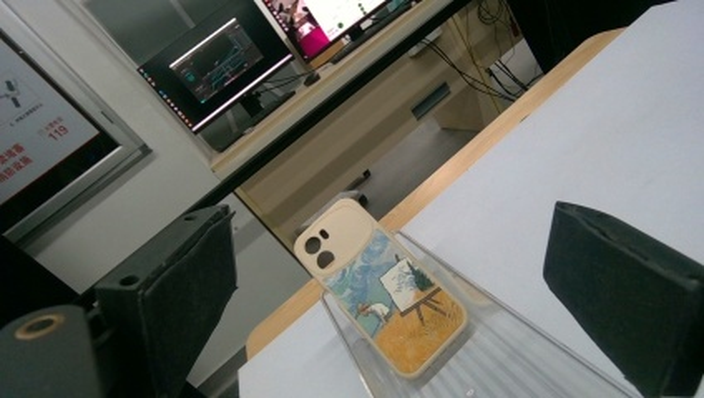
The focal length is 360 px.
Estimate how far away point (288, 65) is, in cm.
194.1
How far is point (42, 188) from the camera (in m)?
1.189
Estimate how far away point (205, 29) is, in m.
1.613
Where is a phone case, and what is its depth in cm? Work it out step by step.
Pixel: (404, 310)
Endpoints: (313, 222), (441, 350)
Apparent size = √((441 − 313)² + (350 − 222)²) = 181 px
True size ≈ 16.7 cm
Depth = focal length × true size ÷ apparent size = 360 × 16.7 ÷ 181 = 33.2 cm
